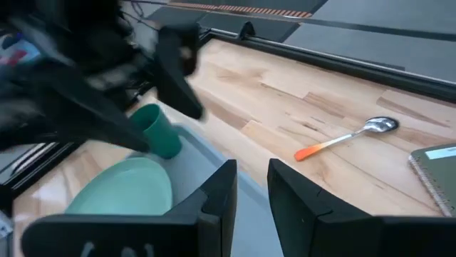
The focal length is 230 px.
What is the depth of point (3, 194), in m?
0.621
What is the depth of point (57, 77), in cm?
14.4
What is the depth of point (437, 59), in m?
1.572
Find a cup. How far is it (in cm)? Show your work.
Position in the image: (147, 117)
Edges: (141, 107), (173, 156)
Size in the image = √((173 - 141)² + (156 - 107)²) = 59 px
True size ≈ 12.1 cm
Depth = focal length · true size / size in the image = 230 · 12.1 / 59 = 47.2 cm
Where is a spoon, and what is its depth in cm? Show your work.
Position in the image: (379, 124)
Edges: (296, 152), (395, 119)
Size in the image = √((395 - 296)² + (152 - 119)²) = 104 px
True size ≈ 16.3 cm
Depth = focal length · true size / size in the image = 230 · 16.3 / 104 = 36.0 cm
